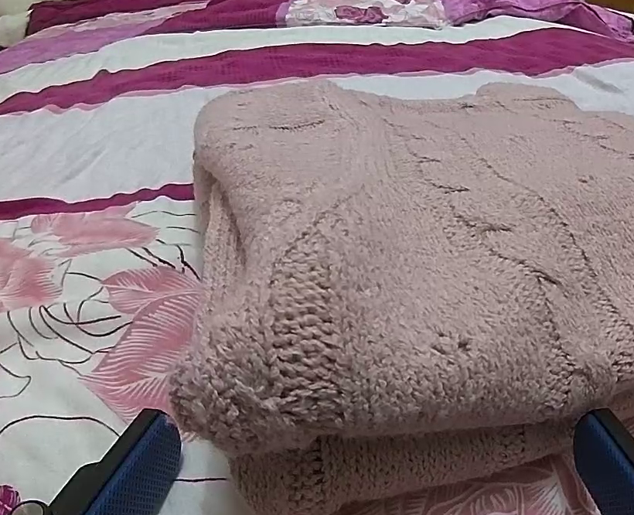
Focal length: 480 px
So how far away from us is the spot at (517, 395) in this picture?
Options: 16 centimeters | 9 centimeters
9 centimeters
Where along the depth axis is the spot at (280, 100), counting from the camera?
Options: 12 centimeters | 3 centimeters | 21 centimeters | 6 centimeters
21 centimeters
Determine whether the spot at (483, 165) is positioned at a distance of less than 40 centimeters from the camera.
Options: No | Yes
Yes
The spot at (193, 243) is how far from the camera?
Options: 19 centimeters | 37 centimeters
19 centimeters
Find the real distance, not the image one, between the spot at (483, 165) and the spot at (280, 100).
Options: 60 centimeters | 11 centimeters | 19 centimeters | 34 centimeters
11 centimeters
distance from camera to the spot at (491, 408)?
Options: 9 centimeters | 14 centimeters | 5 centimeters
9 centimeters
What's farther from the viewpoint: the spot at (618, 95) or the spot at (297, 509)?
Options: the spot at (297, 509) | the spot at (618, 95)
the spot at (618, 95)
